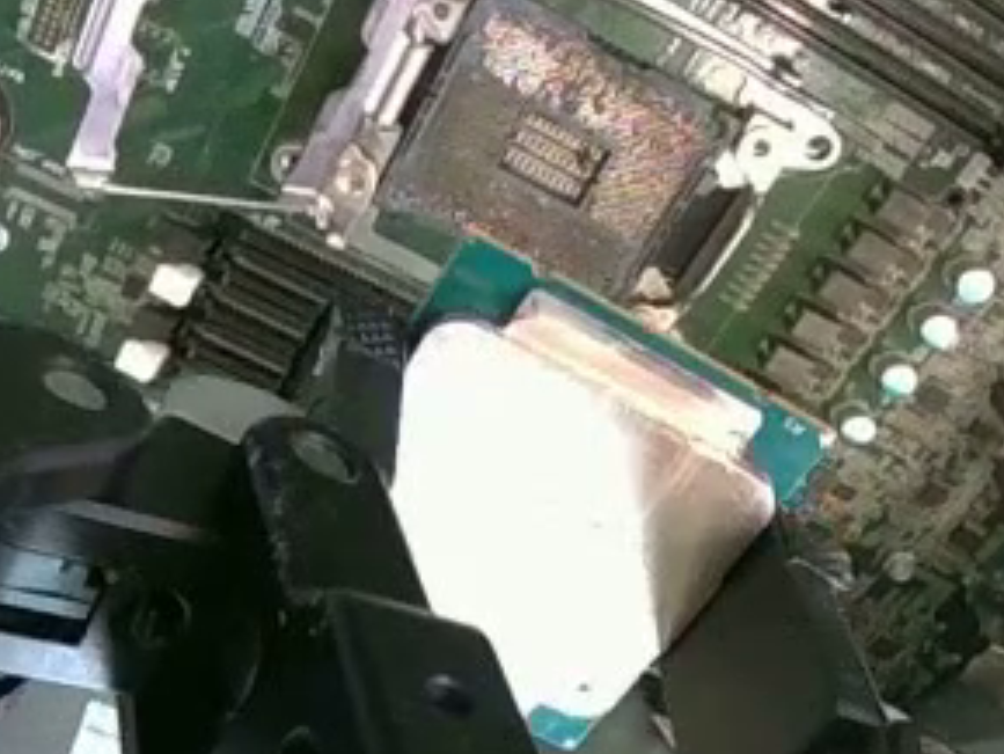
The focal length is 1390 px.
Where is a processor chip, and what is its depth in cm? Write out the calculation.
Location: (550, 147)
Edges: (432, 92), (672, 218)
Size in pixels = sqrt((672 - 432)^2 + (218 - 92)^2) = 271 px
True size ≈ 5.6 cm
Distance = focal length * true size / size in pixels = 1390 * 5.6 / 271 = 28.7 cm
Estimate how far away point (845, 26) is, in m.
0.269
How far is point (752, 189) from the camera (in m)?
0.284
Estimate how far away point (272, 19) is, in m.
0.272
